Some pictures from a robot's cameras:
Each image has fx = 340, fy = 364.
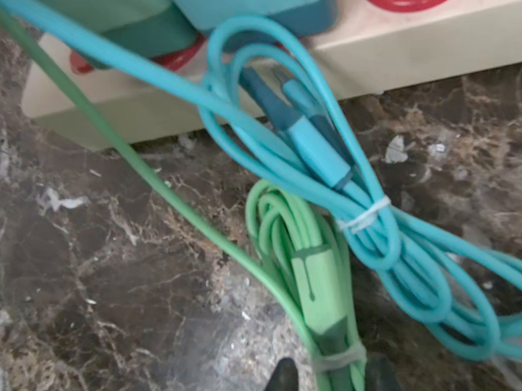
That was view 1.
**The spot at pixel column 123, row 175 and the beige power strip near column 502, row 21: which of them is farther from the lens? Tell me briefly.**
I think the spot at pixel column 123, row 175.

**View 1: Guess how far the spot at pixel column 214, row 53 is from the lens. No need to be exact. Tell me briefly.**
About 0.09 meters.

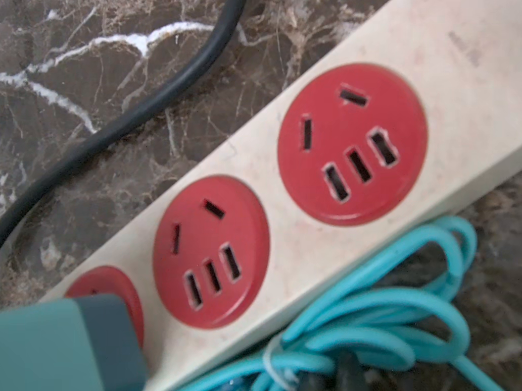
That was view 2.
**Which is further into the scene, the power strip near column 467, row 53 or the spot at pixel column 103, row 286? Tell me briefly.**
The spot at pixel column 103, row 286.

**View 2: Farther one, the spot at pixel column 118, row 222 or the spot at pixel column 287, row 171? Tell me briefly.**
The spot at pixel column 118, row 222, it's more distant.

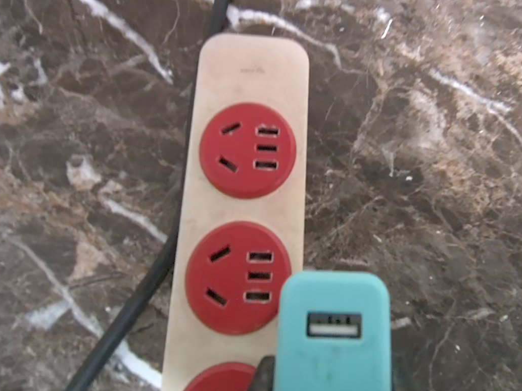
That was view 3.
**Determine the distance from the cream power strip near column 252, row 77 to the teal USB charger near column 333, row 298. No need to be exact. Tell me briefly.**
That's roughly 0.10 meters.

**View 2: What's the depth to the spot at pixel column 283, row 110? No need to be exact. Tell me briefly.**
Roughly 0.09 meters.

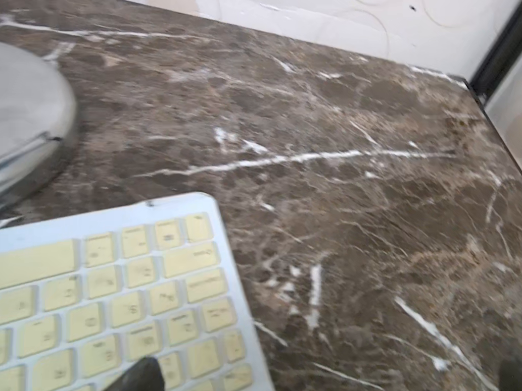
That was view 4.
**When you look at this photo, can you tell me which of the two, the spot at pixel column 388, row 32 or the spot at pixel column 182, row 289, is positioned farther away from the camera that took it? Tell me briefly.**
The spot at pixel column 388, row 32, it's more distant.

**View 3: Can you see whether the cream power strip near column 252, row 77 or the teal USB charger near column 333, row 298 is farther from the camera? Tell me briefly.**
The more distant is the cream power strip.

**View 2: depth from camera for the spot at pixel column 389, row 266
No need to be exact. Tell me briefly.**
0.07 meters, roughly.

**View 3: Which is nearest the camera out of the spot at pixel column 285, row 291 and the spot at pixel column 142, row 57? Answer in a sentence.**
The spot at pixel column 285, row 291 is nearer the lens.

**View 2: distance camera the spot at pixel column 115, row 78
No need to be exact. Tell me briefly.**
0.18 meters, roughly.

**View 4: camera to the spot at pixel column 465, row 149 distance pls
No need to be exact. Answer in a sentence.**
The camera is 0.31 meters from the spot at pixel column 465, row 149.

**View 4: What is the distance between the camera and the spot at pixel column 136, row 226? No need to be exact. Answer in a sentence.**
The spot at pixel column 136, row 226 sits about 0.21 meters away.

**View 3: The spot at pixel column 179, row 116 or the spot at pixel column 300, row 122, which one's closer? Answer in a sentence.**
The spot at pixel column 300, row 122 is closer to the camera.

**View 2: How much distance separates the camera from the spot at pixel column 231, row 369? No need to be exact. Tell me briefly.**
Looks like 0.09 meters.

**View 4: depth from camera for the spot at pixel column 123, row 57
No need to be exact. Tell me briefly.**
Approximately 0.32 meters.

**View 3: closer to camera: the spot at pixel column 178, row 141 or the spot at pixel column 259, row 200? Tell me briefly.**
The spot at pixel column 259, row 200 is in front.

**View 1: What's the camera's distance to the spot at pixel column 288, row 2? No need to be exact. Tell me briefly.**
0.09 meters or so.

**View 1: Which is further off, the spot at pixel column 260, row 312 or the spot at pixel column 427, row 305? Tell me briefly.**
My answer is the spot at pixel column 260, row 312.

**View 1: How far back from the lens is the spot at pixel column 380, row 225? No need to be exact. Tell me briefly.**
It's 0.09 meters away.

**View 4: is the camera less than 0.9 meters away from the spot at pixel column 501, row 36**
Yes.

